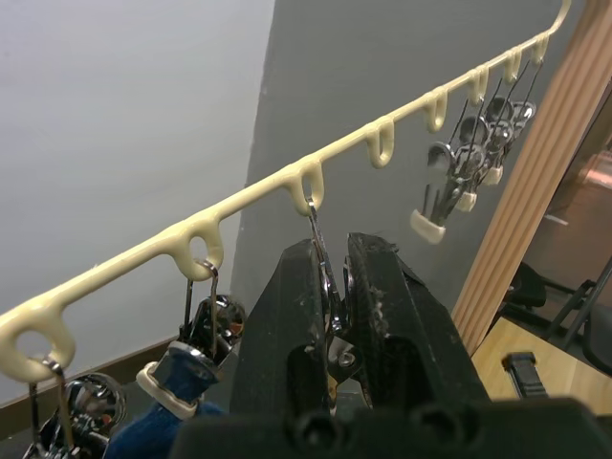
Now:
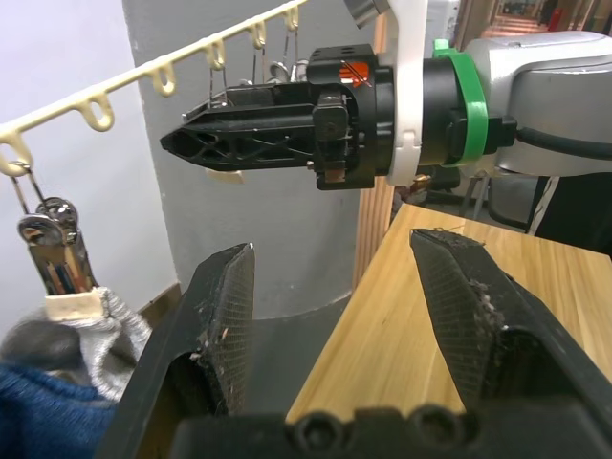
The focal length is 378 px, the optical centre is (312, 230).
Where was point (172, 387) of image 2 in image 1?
on the gripper
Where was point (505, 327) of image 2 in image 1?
on the gripper
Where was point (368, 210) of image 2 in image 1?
[464, 316]
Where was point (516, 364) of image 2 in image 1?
on the gripper
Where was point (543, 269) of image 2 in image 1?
out of view
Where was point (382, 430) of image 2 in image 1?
on the gripper
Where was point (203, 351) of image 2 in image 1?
on the gripper
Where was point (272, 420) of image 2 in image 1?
on the gripper
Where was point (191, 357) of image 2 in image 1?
on the gripper
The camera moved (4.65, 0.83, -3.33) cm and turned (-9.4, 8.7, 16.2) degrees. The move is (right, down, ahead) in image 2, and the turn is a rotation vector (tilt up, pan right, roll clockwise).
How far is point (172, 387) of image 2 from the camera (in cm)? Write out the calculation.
Same point in image 1: it moves with the camera, so can't triangulate
Depth ≈ 6.1 cm
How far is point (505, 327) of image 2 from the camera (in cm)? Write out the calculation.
Same point in image 1: it moves with the camera, so can't triangulate
Depth ≈ 6.3 cm
